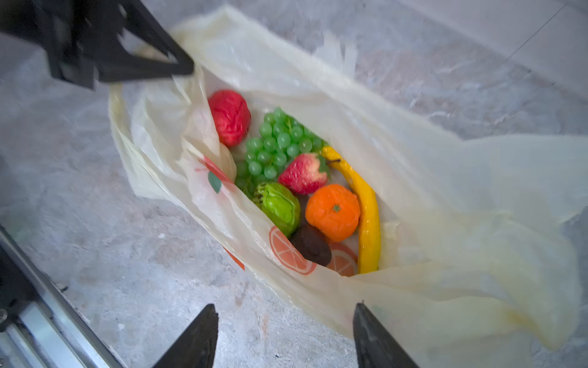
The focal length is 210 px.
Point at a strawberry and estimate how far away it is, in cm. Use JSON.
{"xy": [305, 173], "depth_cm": 26.7}
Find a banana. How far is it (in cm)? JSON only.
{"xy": [366, 216], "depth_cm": 27.2}
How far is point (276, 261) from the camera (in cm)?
17.1
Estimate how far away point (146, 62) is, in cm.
18.8
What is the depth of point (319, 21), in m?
0.407
